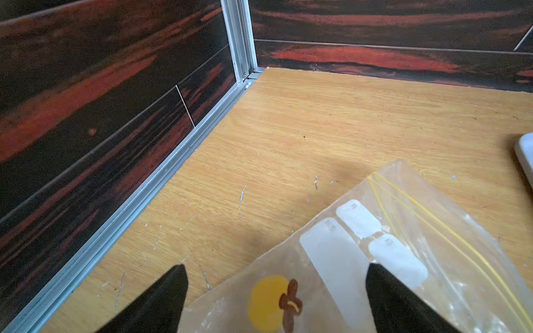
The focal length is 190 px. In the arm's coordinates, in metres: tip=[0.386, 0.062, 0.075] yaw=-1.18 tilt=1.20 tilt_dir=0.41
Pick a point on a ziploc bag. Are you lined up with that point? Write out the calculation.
Ziploc bag: pixel (252, 301)
Going straight down, the gripper lands at: (278, 301)
Error right in the image ≈ -0.021 m
Error up in the image ≈ 0.000 m
Image right, in the arm's axes = (cos(yaw), sin(yaw)) = (cos(-1.18), sin(-1.18)) = (0.381, -0.925)
Image up, in the arm's axes = (-sin(yaw), cos(yaw)) = (0.925, 0.381)
Move = error right × image right + error up × image up = -0.021 × (0.381, -0.925) + 0.000 × (0.925, 0.381) = (-0.008, 0.019) m
Target = tip + move = (0.386, 0.062) + (-0.008, 0.019) = (0.378, 0.081) m
Distance to move = √((-0.008)² + 0.019²) = 0.021 m
Lined up (within 0.02 m)? 0.021 ≥ 0.02, so no
